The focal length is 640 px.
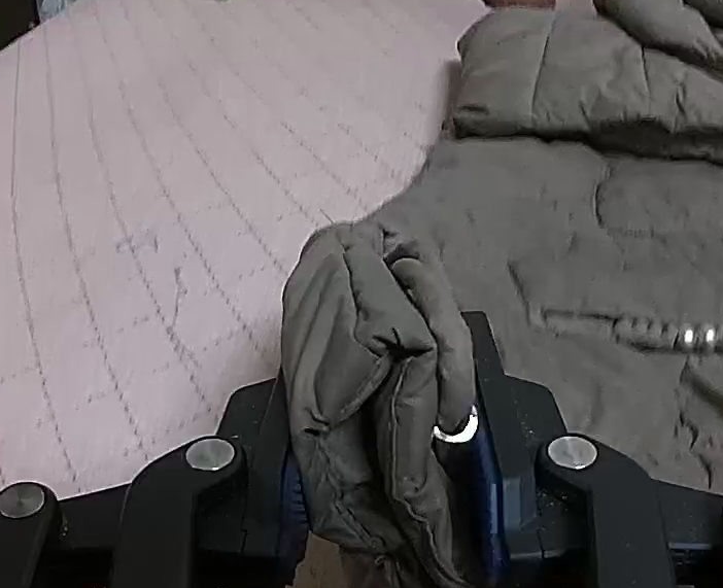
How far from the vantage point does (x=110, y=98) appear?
499mm

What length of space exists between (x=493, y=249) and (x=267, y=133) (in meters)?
0.218

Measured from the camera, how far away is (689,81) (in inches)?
13.73

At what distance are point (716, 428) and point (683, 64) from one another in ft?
0.869

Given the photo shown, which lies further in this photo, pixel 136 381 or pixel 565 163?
pixel 565 163

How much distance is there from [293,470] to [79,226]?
12.97 inches

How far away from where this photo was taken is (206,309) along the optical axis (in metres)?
0.310

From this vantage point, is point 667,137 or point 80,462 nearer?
point 80,462

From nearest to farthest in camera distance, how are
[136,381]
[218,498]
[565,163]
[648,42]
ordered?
[218,498] → [136,381] → [565,163] → [648,42]

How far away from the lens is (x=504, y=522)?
0.071 m

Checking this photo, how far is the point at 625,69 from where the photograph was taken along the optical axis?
0.365 meters

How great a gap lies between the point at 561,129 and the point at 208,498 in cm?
33.7

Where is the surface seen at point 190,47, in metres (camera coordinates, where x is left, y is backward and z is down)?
(0.173, -0.576, -0.237)

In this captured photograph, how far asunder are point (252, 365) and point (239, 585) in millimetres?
212

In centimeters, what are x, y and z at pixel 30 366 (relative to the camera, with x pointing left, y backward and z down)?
(16.2, -28.3, 4.2)

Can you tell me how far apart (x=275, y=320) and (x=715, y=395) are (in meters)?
0.201

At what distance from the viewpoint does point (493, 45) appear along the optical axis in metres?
0.419

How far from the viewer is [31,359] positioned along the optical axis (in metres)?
0.285

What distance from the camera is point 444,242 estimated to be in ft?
0.980

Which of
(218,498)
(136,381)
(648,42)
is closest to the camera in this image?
(218,498)

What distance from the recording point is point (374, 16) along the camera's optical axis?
61.3 cm

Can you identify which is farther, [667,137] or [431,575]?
[667,137]

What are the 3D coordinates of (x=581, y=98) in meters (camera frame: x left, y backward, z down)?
(-0.136, -0.359, -0.117)
